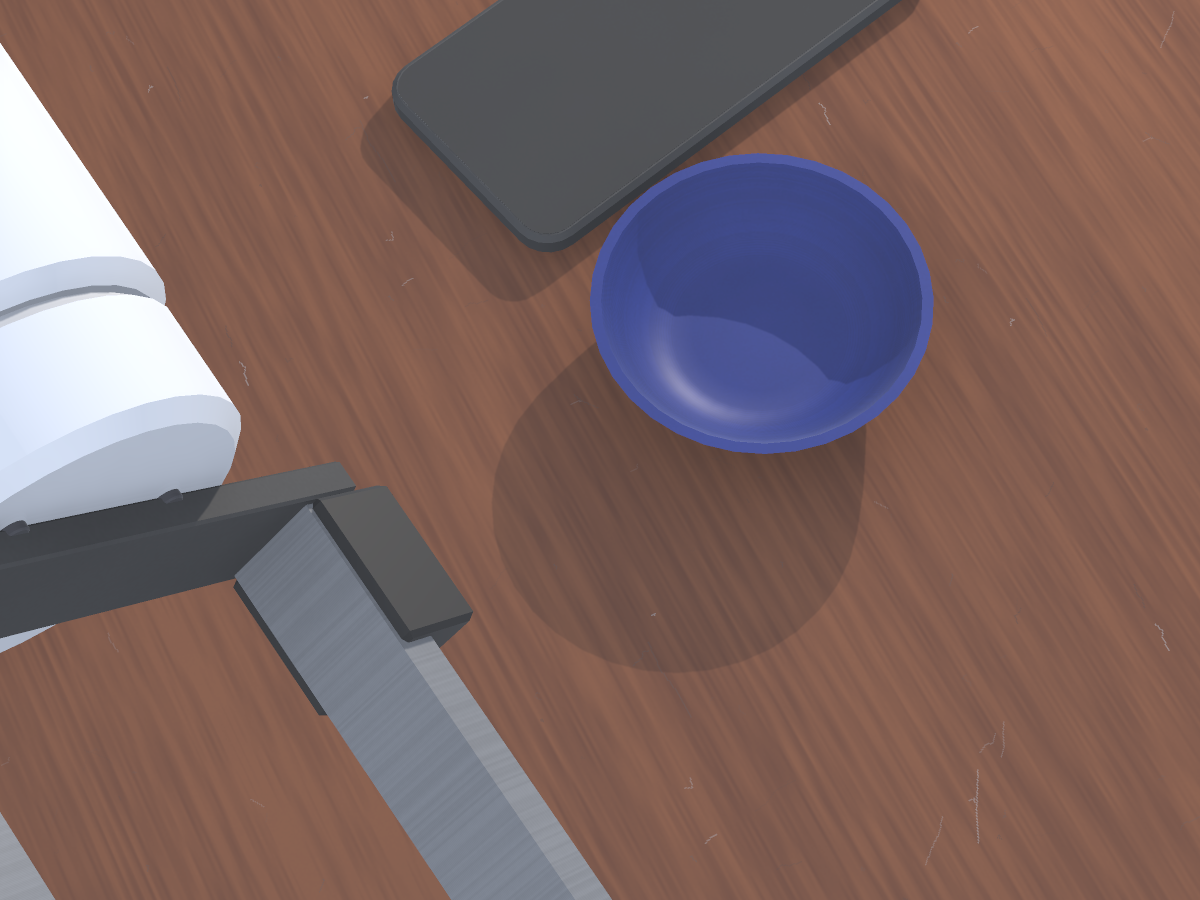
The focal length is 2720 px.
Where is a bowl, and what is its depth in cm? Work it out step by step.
Pixel: (761, 303)
Edges: (591, 292), (932, 314)
Size in the image = sqrt((932 - 591)**2 + (314 - 292)**2) = 342 px
Physical size ~ 9.1 cm
Depth = focal length * physical size / size in the image = 2720 * 9.1 / 342 = 72.4 cm
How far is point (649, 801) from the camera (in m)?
0.684
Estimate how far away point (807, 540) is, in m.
0.715
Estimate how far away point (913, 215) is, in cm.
75.7
